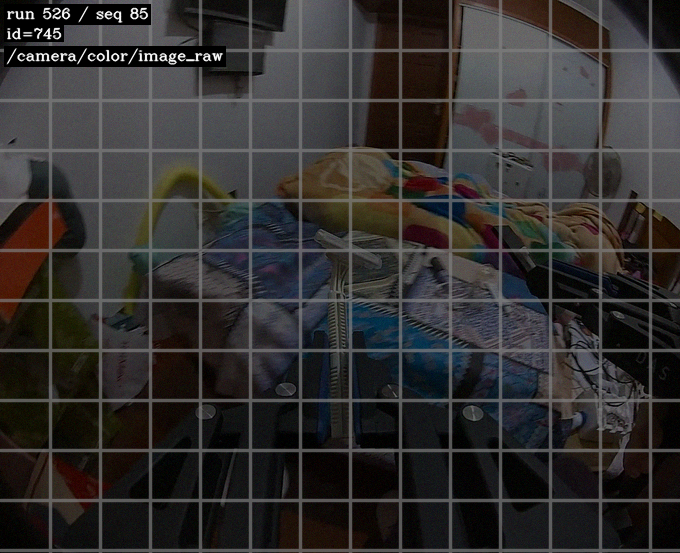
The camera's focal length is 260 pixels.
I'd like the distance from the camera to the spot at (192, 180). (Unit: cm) around 99.7 cm
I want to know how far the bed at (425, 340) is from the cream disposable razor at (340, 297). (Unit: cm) around 30.8 cm
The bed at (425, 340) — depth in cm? around 39.8 cm
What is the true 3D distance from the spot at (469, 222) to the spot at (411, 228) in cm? around 18.3 cm
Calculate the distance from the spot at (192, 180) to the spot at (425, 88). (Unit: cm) around 250.6 cm
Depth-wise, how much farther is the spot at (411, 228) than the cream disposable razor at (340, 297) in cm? around 53.2 cm
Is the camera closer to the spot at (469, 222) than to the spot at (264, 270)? no
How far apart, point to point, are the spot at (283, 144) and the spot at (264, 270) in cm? around 148.6 cm
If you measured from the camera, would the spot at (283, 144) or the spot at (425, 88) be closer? the spot at (283, 144)
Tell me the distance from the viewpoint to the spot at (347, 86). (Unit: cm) around 212.2 cm
